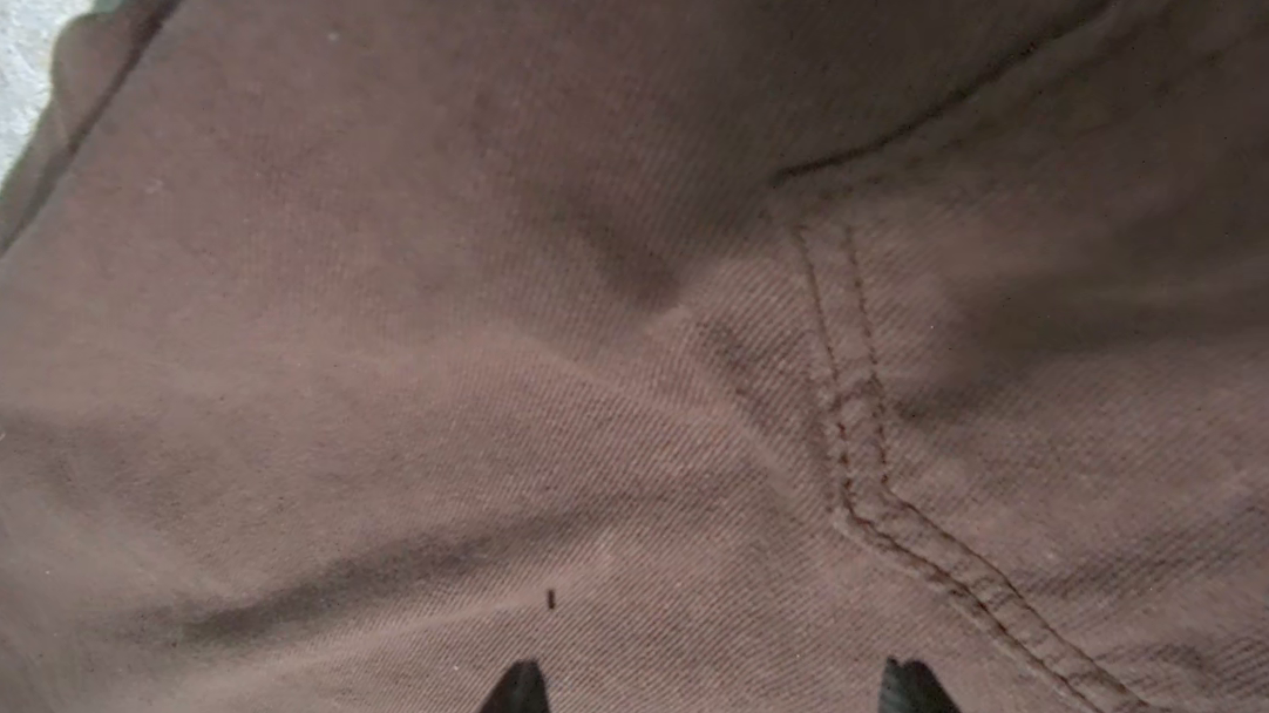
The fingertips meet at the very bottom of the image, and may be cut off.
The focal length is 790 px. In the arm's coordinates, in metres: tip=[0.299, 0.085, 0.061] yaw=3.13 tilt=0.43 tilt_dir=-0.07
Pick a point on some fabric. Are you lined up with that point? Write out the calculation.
Fabric: at (989, 169)
Where the gripper would land: (806, 485)
Gap right in the picture ≈ 0.021 m
Gap up in the picture ≈ 0.054 m
Picture right, in the arm's axes = (cos(yaw), sin(yaw)) = (cos(3.13), sin(3.13)) = (-1.000, 0.012)
Picture up, in the arm's axes = (-sin(yaw), cos(yaw)) = (-0.012, -1.000)
Move = gap right · picture right + gap up · picture up = 0.021 · (-1.000, 0.012) + 0.054 · (-0.012, -1.000) = (-0.022, -0.054) m
Goal = tip + move = (0.299, 0.085) + (-0.022, -0.054) = (0.277, 0.031) m
Length of the move = √((-0.022)² + (-0.054)²) = 0.058 m
Lined up (within 0.02 m)? 0.058 ≥ 0.02, so no
